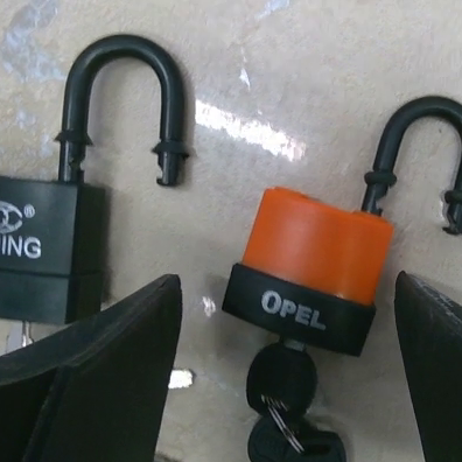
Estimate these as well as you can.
[INFO] claw tip to the orange padlock at (x=314, y=263) distance (cm): 2
[INFO] the black padlock at (x=20, y=250) sideways distance from gripper (cm): left 9
[INFO] distance camera to the black padlock at (x=20, y=250) (cm): 15
